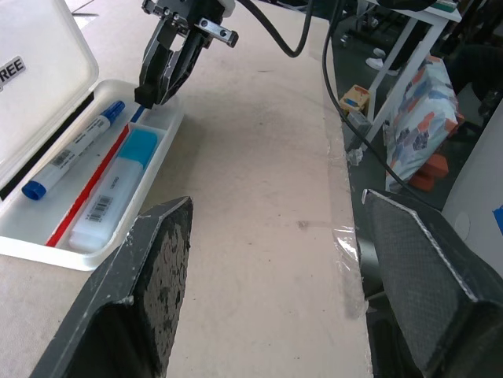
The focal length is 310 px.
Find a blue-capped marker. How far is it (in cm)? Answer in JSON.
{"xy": [51, 173], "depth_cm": 22.8}
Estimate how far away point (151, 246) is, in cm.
6.7
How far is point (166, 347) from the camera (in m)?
0.07
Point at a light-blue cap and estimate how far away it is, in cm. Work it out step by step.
Location: (138, 147)
Edges: (126, 140), (153, 151)
Span in the image = sqrt((153 - 126)^2 + (151 - 140)^2) = 29 px
Actual span ≈ 2.6 cm
Distance = focal length * actual span / span in the image = 310 * 2.6 / 29 = 27.8 cm
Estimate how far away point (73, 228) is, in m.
0.21
